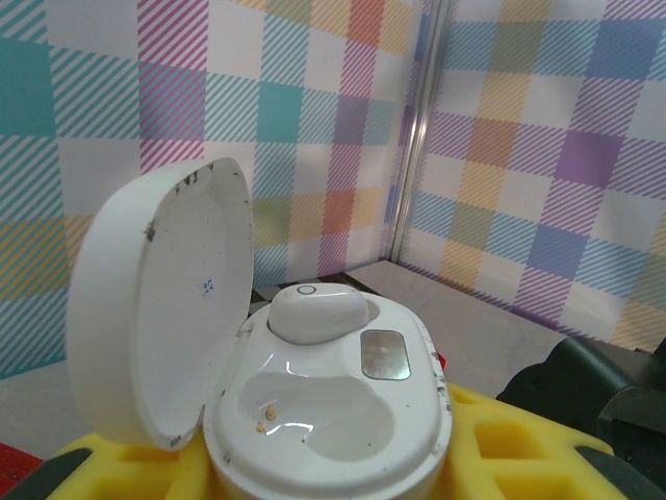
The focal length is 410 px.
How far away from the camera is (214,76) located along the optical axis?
536 mm

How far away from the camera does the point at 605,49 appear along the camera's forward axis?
673mm

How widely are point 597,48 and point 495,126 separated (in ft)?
0.65

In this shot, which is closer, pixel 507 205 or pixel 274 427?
pixel 274 427

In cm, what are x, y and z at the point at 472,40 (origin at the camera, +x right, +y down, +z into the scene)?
(29.2, -42.2, 81.0)

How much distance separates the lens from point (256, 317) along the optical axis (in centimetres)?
8.8

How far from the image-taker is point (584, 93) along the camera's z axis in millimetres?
702

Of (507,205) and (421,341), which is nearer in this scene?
(421,341)

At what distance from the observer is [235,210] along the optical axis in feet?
0.29

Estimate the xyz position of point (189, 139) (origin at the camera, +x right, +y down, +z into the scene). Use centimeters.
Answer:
(-18.1, -14.8, 53.7)

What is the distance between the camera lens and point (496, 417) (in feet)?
0.23

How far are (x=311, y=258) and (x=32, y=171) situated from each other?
479 millimetres

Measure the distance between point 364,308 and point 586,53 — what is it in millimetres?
823

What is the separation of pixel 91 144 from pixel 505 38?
0.74 meters

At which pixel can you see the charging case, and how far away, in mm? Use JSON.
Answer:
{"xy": [343, 422], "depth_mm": 60}

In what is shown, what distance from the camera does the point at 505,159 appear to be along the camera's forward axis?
2.653 feet

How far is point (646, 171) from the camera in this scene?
2.172 feet

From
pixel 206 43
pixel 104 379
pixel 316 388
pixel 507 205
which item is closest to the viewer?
pixel 104 379
